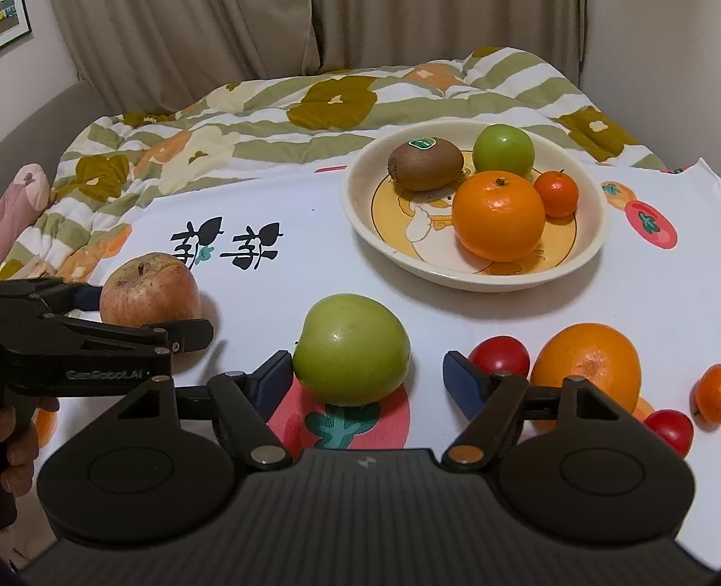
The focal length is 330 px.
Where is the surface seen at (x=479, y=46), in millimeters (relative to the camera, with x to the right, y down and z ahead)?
(442, -884, 1008)

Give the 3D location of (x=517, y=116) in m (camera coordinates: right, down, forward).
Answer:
(0.343, -0.361, 0.637)

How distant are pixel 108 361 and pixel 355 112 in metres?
0.791

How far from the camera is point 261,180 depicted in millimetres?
325

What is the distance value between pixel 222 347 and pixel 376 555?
0.625 feet

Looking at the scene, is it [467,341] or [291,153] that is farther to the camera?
[291,153]

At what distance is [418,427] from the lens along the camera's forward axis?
15.5 cm

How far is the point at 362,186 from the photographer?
25.1 cm

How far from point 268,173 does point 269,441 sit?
70.3 cm

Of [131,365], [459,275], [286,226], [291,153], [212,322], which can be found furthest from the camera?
[291,153]

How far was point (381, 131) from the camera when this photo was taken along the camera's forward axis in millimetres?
709

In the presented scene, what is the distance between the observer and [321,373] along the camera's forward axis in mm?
138

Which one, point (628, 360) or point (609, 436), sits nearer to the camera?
point (609, 436)

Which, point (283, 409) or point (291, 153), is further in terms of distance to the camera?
point (291, 153)

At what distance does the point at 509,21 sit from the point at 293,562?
1.451 meters

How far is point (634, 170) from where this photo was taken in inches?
10.62

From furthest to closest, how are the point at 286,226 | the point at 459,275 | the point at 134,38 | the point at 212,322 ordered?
the point at 134,38
the point at 286,226
the point at 212,322
the point at 459,275

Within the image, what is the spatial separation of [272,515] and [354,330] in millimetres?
102

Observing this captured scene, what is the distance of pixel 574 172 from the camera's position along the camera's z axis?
0.741 feet

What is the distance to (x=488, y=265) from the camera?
0.205m

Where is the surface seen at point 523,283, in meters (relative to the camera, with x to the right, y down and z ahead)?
(0.082, 0.003, 0.160)

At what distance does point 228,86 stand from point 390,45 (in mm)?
628

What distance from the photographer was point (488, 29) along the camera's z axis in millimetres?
949
